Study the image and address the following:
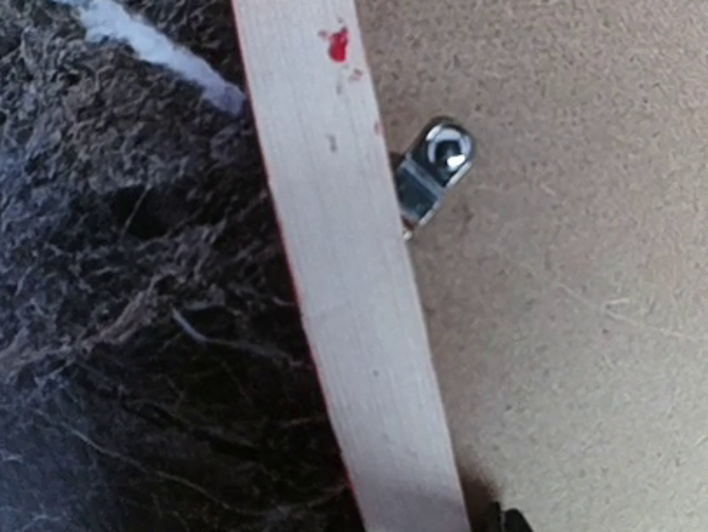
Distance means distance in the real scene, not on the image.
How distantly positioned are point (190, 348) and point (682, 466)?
0.10 m

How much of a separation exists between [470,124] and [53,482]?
0.09 m

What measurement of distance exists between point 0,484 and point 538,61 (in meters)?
0.12

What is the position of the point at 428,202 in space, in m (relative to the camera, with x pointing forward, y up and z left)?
(0.090, 0.010, -0.011)

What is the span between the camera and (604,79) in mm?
91

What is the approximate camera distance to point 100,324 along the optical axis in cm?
9.0

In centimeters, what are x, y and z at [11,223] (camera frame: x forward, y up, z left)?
(8.5, 0.6, 5.5)

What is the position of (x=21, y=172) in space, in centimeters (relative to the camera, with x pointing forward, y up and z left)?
(8.4, 1.4, 5.3)

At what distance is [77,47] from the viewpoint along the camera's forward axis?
0.08 meters

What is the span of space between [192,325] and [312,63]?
1.75 inches

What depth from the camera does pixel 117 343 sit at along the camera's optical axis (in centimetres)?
9.1

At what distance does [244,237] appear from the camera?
0.09 m

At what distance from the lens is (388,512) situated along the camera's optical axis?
0.09m

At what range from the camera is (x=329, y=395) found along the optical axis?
0.278ft

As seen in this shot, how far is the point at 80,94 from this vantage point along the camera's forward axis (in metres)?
0.08

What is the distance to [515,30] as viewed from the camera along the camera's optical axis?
89mm
